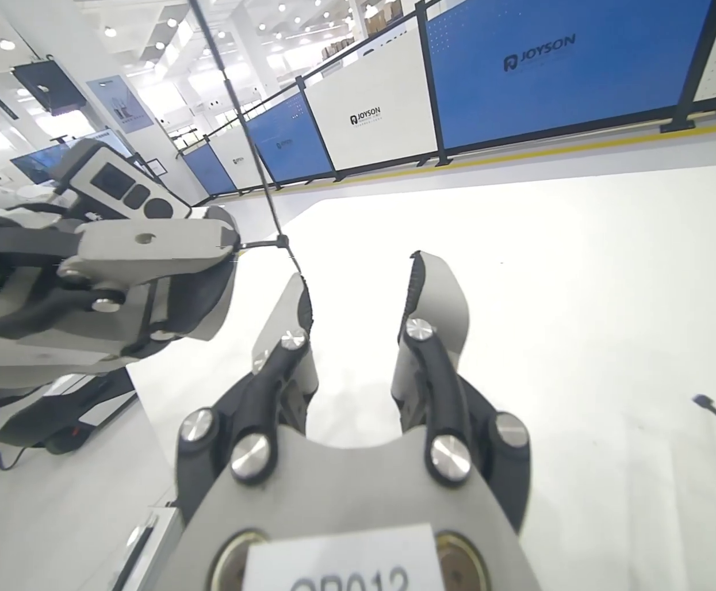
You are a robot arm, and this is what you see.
> The spot at (x=521, y=22) is how far from the camera? Report lengths in meters.
~1.22 meters
> In this picture, how far from the camera is the spot at (x=654, y=466)? Report lengths in meters.
~0.14 meters
> Between the spot at (x=594, y=483) and the spot at (x=654, y=466), how far is it? Report lengths in meters.
~0.03 meters
> From the camera, how far is the spot at (x=551, y=50)? Report lengths in meters.
~1.23 meters
> Along the optical axis, what's the offset from the spot at (x=519, y=295) to the spot at (x=125, y=438)? Report lengths in meters.
~1.03 meters
> Tell me: the spot at (x=594, y=483) or the spot at (x=332, y=149), which is nearer the camera?
the spot at (x=594, y=483)
> How far is the spot at (x=332, y=149) away from the spot at (x=521, y=22)? Report lengths in meters.
~1.74 meters
> Estimate the distance that separates the spot at (x=519, y=295) and the spot at (x=125, y=438). Report lengths in meters.
~1.73 meters
